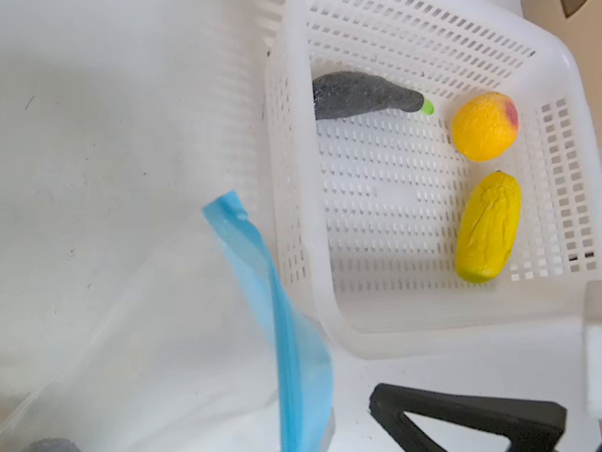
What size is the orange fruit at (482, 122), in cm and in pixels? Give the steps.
Physical size ≈ 5.9 cm
Edge pixels: (468, 102), (504, 152)
Apparent size = √((504 − 468)² + (152 − 102)²) = 62 px
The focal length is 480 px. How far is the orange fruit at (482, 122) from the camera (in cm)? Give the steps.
Distance = focal length × physical size ÷ apparent size = 480 × 5.9 ÷ 62 = 45.7 cm
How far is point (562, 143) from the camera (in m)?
0.476
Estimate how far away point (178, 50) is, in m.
0.363
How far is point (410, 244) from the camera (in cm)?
45.3
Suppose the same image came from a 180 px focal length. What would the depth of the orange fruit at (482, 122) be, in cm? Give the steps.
Distance = focal length × physical size ÷ apparent size = 180 × 5.9 ÷ 62 = 17.1 cm
